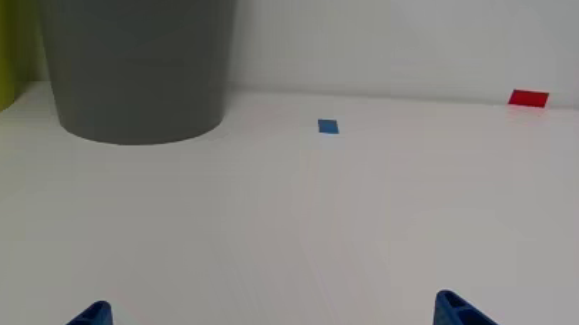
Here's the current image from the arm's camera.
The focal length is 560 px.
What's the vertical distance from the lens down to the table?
188mm

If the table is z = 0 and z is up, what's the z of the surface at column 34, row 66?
16mm

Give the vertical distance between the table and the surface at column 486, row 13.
106mm

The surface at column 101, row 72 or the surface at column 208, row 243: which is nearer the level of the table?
the surface at column 208, row 243

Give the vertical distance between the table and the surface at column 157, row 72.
65mm

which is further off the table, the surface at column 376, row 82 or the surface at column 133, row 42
the surface at column 133, row 42

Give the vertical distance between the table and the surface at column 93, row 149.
0mm

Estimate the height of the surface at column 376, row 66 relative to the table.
37mm

